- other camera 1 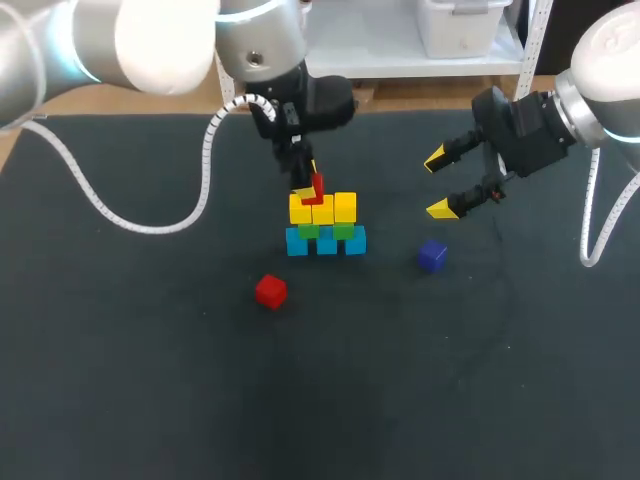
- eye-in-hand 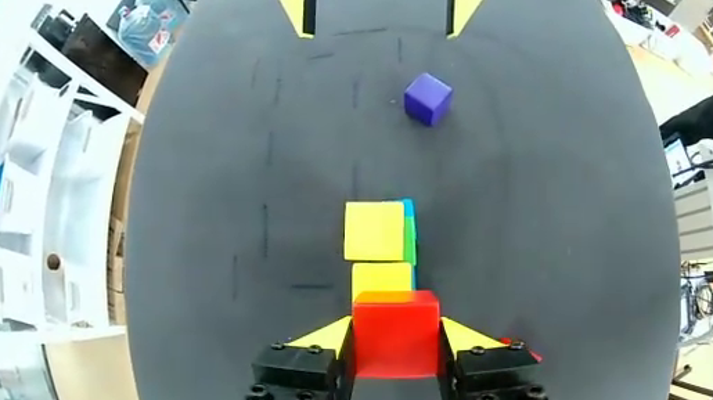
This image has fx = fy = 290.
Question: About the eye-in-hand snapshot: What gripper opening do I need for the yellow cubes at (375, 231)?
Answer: 3.0 cm.

